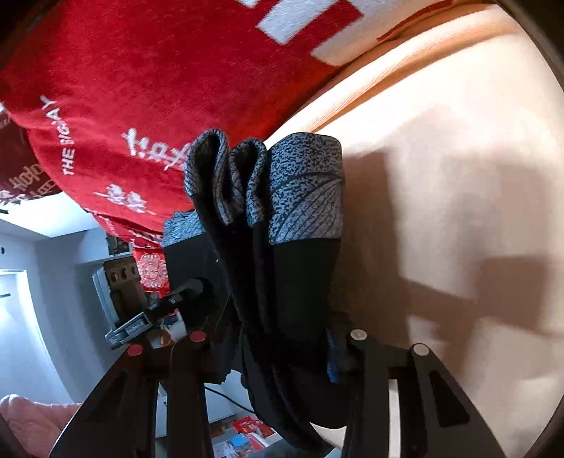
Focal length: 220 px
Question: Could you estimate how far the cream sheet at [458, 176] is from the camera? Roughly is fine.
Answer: 9 cm

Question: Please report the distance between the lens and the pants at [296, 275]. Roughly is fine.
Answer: 9 cm

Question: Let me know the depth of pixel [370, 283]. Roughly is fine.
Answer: 16 cm

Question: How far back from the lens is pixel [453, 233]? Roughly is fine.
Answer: 10 cm

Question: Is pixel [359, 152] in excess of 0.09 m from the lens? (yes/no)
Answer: yes

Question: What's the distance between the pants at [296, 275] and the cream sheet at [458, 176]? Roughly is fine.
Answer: 12 cm

